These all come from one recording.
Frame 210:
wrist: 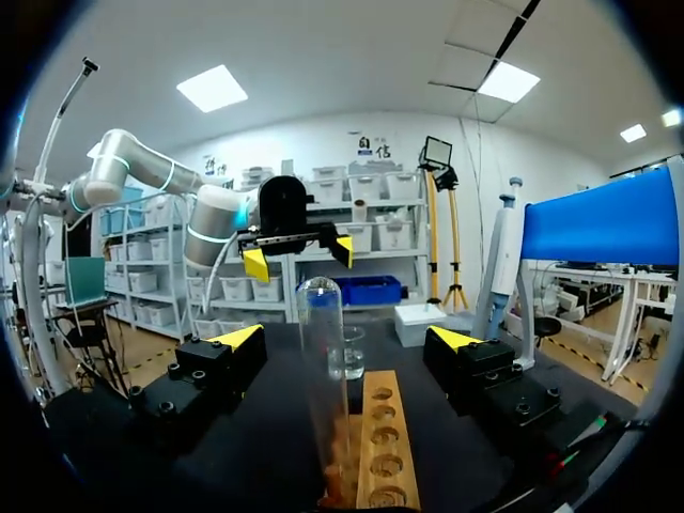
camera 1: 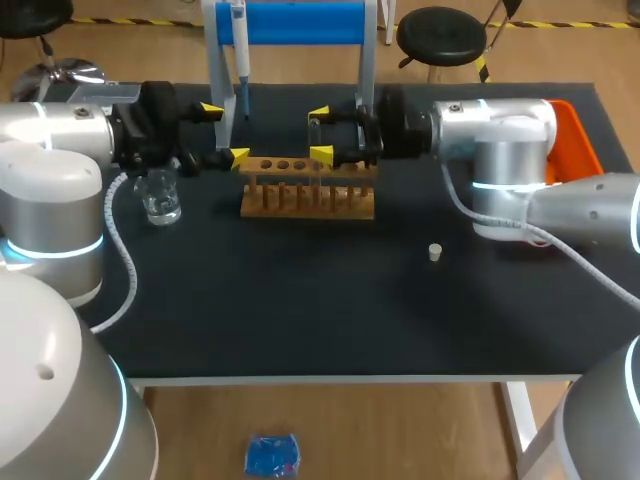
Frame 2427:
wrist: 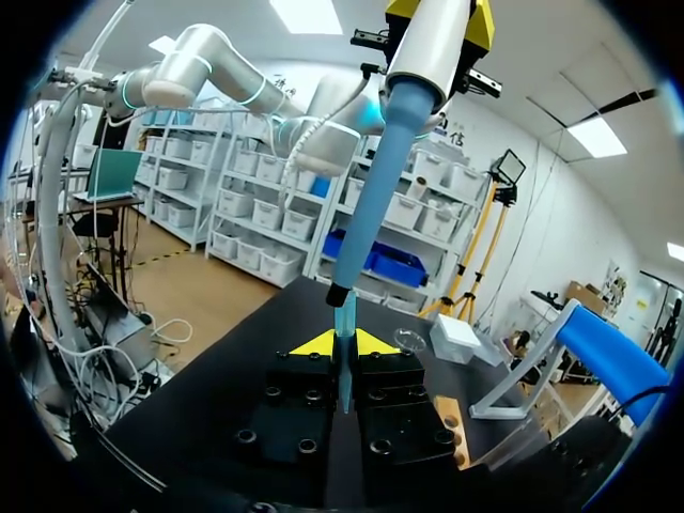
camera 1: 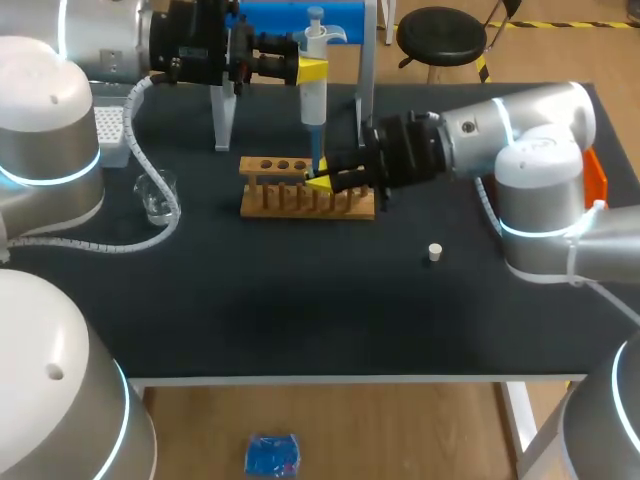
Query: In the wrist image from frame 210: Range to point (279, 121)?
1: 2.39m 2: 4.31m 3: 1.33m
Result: 1: 2.39m
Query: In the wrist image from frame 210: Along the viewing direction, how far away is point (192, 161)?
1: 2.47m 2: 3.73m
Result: 1: 2.47m
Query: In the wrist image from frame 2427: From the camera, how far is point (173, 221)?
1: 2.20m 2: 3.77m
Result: 1: 2.20m
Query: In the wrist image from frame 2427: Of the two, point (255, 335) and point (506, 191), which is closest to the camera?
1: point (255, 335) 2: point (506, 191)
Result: 1: point (255, 335)
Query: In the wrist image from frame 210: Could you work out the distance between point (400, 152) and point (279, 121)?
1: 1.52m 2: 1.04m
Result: 1: 1.52m
